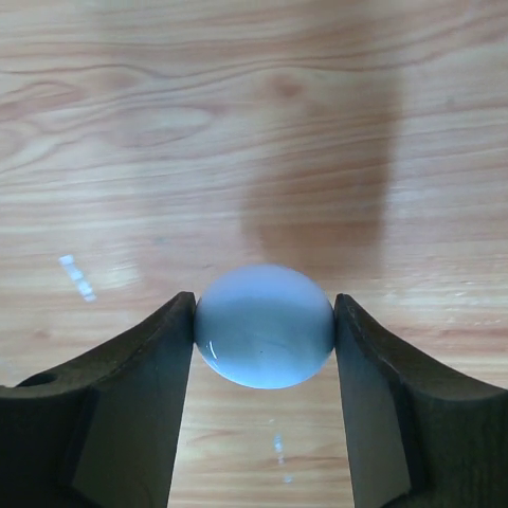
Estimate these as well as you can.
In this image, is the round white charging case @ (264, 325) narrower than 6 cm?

yes

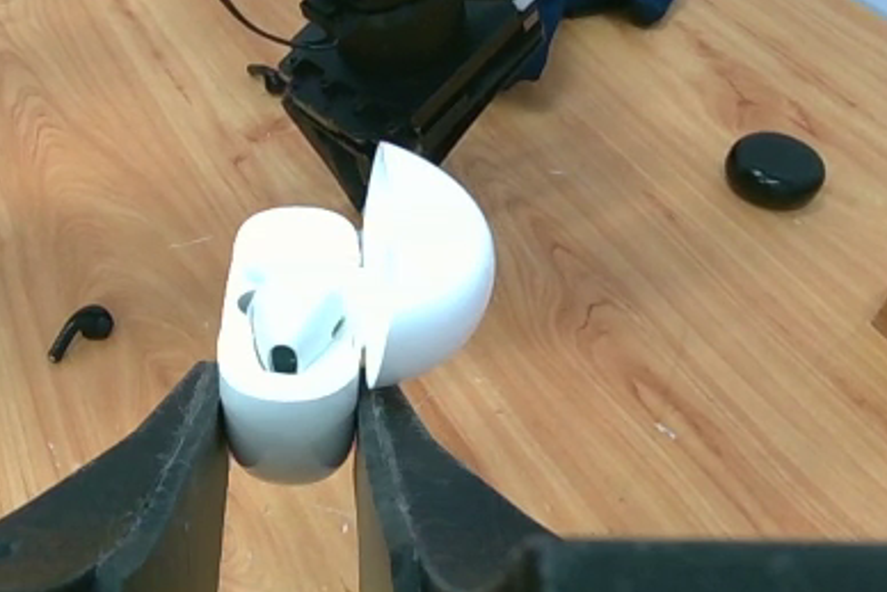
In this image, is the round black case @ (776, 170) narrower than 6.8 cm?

yes

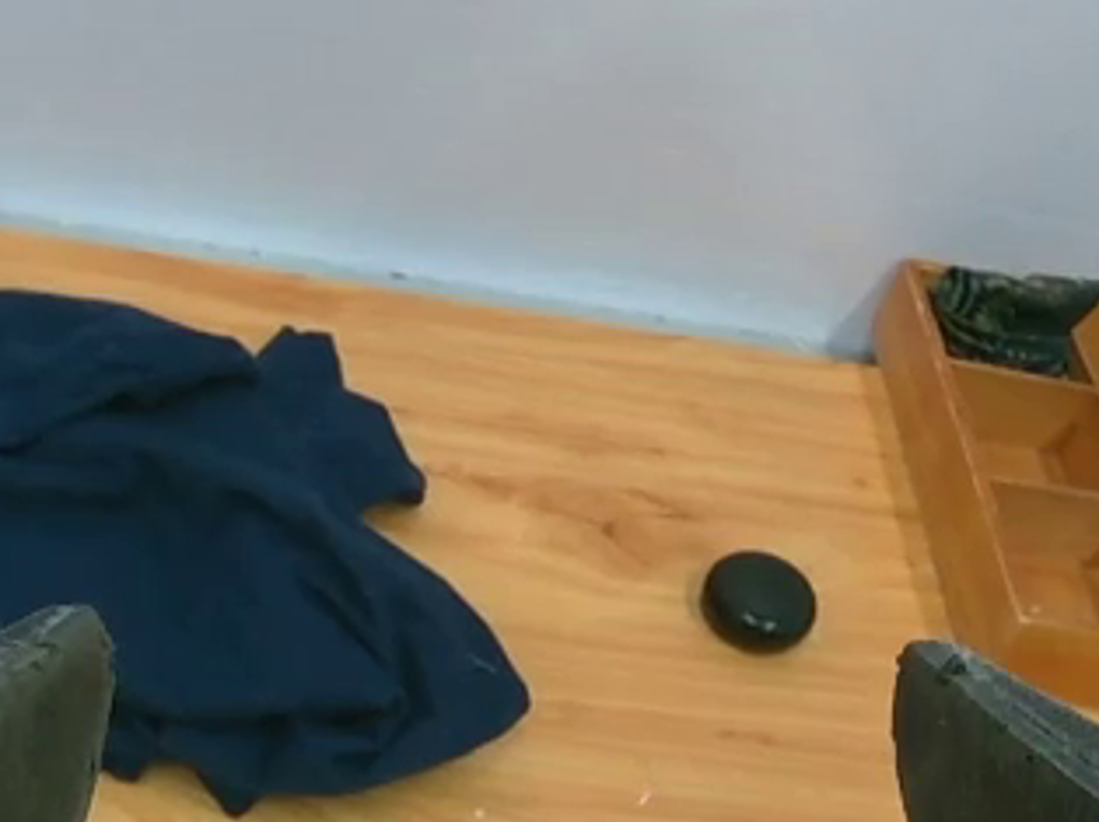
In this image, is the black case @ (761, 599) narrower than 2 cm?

no

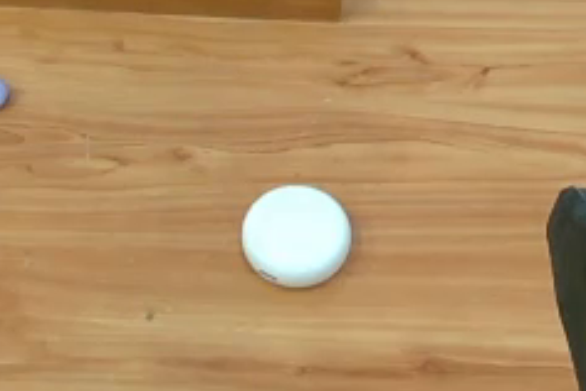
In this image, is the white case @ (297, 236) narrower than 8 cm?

yes

